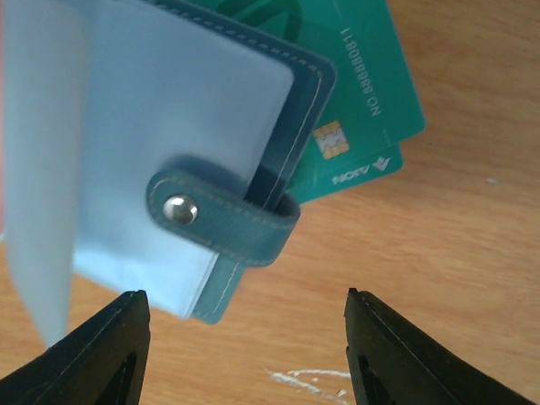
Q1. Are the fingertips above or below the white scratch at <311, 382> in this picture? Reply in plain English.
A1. In the picture, the fingertips are above the white scratch at <311, 382>.

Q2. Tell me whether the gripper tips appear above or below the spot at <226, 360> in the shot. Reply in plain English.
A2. The gripper tips appear above the spot at <226, 360> in the shot.

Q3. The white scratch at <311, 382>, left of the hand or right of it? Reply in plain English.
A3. Relative to the end effector, the white scratch at <311, 382> falls on the right.

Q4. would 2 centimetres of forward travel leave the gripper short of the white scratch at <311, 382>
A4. yes

